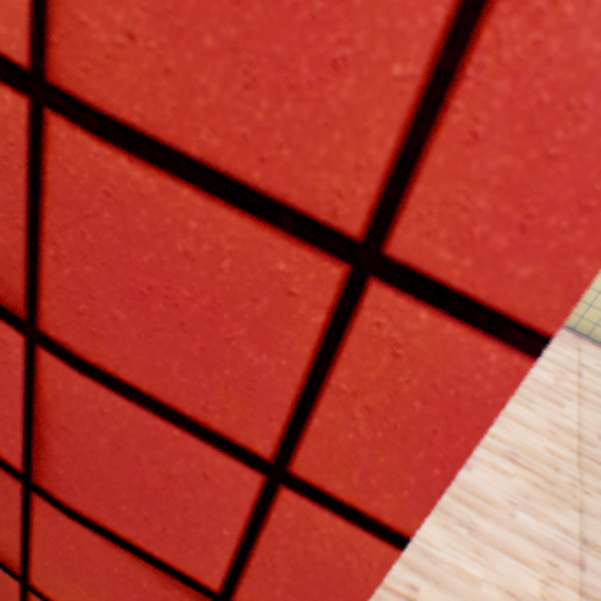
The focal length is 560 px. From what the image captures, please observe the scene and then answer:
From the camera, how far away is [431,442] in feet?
1.14

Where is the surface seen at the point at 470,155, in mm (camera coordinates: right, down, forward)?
(83, -69, 263)

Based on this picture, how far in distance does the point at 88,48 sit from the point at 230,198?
0.11 meters

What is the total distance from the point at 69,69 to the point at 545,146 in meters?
0.27

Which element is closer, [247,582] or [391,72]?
[391,72]

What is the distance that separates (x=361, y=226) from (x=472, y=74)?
9cm

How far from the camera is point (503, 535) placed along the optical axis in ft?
15.1

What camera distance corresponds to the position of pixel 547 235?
0.26 metres

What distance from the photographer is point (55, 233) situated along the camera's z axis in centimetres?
41

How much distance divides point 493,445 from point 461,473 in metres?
0.63

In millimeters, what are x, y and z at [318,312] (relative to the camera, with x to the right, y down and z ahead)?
(12, 8, 341)

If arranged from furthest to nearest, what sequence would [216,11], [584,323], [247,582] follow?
[584,323]
[247,582]
[216,11]

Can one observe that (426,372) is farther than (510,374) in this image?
Yes

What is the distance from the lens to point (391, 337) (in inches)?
12.9

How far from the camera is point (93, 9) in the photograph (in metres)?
0.32

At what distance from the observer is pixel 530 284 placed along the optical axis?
28 centimetres

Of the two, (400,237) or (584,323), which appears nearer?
(400,237)

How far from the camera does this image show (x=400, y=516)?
0.39 m

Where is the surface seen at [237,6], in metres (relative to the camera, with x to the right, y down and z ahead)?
(-0.03, -0.14, 0.28)

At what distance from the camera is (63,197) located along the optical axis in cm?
39

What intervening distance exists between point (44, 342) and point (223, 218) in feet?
0.71

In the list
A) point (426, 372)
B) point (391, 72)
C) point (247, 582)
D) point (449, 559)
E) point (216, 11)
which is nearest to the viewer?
point (391, 72)

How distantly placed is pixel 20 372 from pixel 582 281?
449 mm
